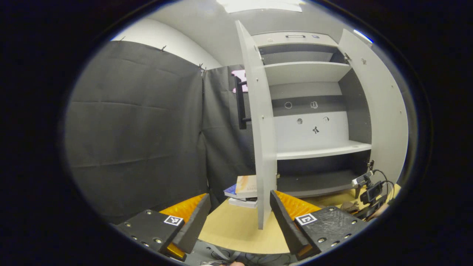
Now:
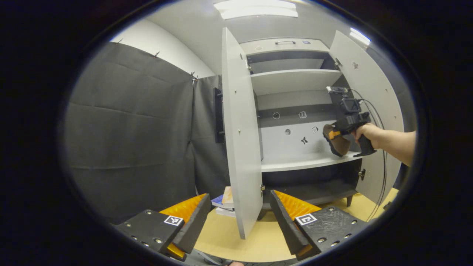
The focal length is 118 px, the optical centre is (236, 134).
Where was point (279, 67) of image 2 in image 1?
[290, 58]
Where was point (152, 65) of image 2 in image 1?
[160, 58]
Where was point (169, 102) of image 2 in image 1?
[179, 93]
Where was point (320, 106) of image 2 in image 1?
[330, 97]
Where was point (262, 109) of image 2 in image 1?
[274, 98]
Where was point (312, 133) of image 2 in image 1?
[323, 123]
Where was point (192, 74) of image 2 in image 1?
[200, 65]
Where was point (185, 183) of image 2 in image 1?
[197, 174]
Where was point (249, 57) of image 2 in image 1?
[260, 49]
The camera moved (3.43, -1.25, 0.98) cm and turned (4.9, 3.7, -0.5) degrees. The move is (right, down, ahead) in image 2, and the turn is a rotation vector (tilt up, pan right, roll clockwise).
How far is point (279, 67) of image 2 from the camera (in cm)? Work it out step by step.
Match in image 1: (290, 58)
Lens distortion: too large to triangulate
Estimated depth ≈ 58.9 cm
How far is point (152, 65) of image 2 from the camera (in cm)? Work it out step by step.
Match in image 1: (160, 58)
Lens distortion: too large to triangulate
Estimated depth ≈ 71.8 cm
